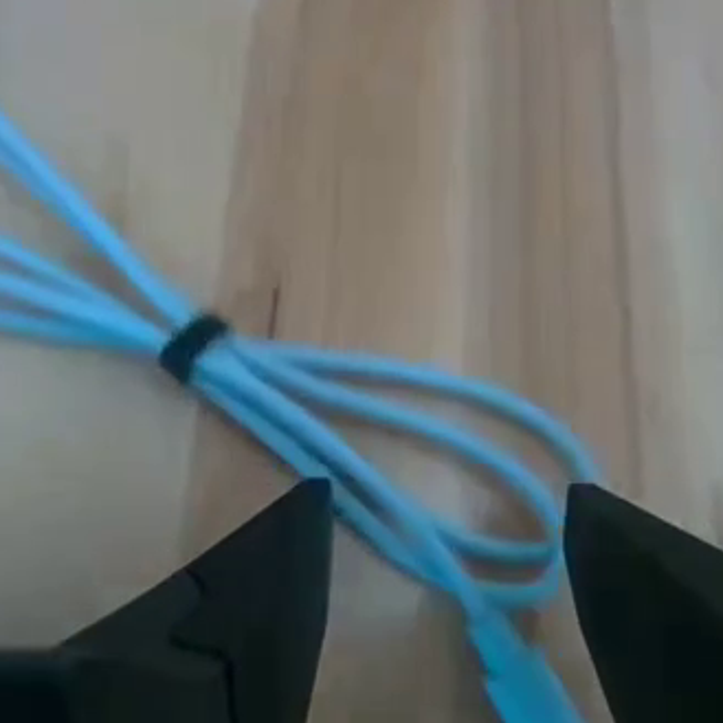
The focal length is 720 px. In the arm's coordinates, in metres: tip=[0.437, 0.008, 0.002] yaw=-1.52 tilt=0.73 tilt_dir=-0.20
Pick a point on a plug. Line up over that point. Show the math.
Plug: pixel (530, 702)
Going straight down, the gripper lands at: (442, 517)
Offset right in the picture ≈ 0.014 m
Offset up in the picture ≈ -0.028 m
Picture right, in the arm's axes = (cos(yaw), sin(yaw)) = (cos(-1.52), sin(-1.52)) = (0.051, -0.999)
Picture up, in the arm's axes = (-sin(yaw), cos(yaw)) = (0.999, 0.051)
Move = offset right × picture right + offset up × picture up = 0.014 × (0.051, -0.999) + (-0.028) × (0.999, 0.051) = (-0.027, -0.015) m
Goal = tip + move = (0.437, 0.008) + (-0.027, -0.015) = (0.410, -0.007) m
Length of the move = √((-0.027)² + (-0.015)²) = 0.031 m
Lined up before moving (within 0.02 m)? 0.031 ≥ 0.02, so no
